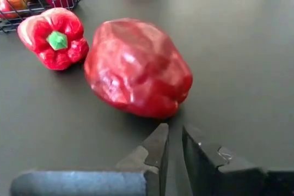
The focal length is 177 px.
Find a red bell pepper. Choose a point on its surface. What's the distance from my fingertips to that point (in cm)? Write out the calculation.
Where the fingertips would meet: at (175, 130), depth ≈ 11.0 cm
Red bell pepper: at (55, 37), depth ≈ 17.6 cm
Forward = object depth - fingertip depth = 17.6 - 11.0 = 6.6 cm
Right of the fingertips ≈ -11.5 cm
Down from the fingertips ≈ -8.1 cm
Straight-line distance = √(forward² + right² + down²) = √(6.6² + (-11.5)² + (-8.1)²) = 15.5 cm
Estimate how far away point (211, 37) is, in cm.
24.5
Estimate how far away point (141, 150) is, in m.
0.07
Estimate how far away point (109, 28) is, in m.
0.12
